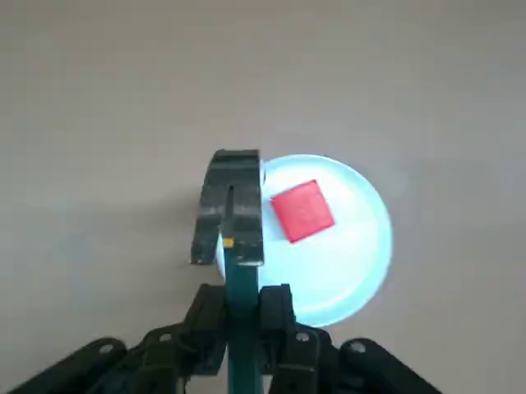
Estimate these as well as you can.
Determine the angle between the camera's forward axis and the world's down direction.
1 deg.
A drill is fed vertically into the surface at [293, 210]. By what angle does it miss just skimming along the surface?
88 deg.
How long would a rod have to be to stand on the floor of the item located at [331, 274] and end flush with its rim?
0.4 in.
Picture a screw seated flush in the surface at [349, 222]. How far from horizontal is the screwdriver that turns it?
85 deg.
